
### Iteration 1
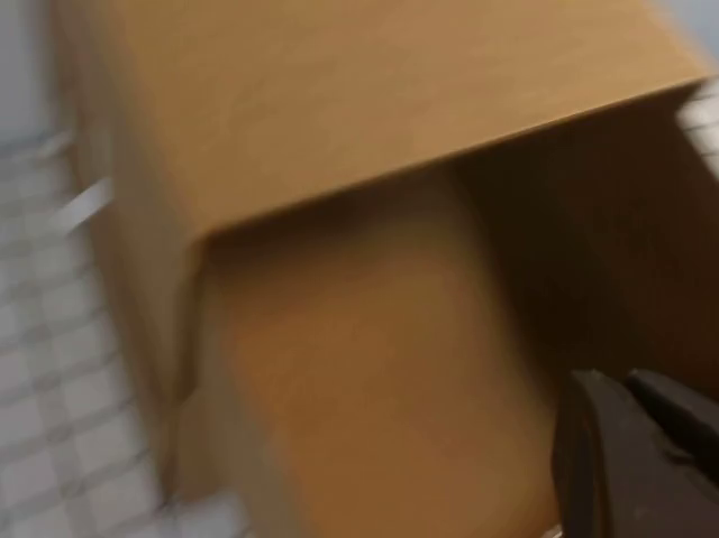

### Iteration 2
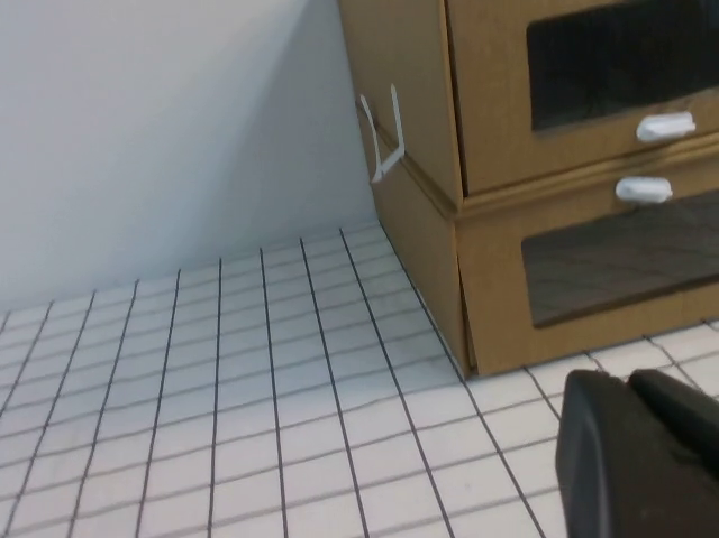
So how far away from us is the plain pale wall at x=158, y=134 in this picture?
Roughly 27.5 inches
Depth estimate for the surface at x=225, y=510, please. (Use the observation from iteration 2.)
Roughly 17.2 inches
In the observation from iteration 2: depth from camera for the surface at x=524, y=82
Roughly 16.1 inches
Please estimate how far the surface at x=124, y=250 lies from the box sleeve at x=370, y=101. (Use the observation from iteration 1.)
Roughly 6.5 inches
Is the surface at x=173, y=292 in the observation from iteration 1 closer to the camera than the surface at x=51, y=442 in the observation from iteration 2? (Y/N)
Y
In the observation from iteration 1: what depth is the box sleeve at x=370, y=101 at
Roughly 12.0 inches
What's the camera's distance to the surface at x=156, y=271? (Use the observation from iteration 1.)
Roughly 12.3 inches
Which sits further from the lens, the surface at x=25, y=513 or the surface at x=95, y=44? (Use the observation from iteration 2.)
The surface at x=95, y=44
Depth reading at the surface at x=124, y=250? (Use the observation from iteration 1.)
Roughly 14.8 inches
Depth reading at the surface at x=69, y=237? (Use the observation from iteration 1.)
Roughly 22.5 inches
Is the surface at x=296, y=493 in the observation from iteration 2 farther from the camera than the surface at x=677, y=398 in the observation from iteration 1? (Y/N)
Y
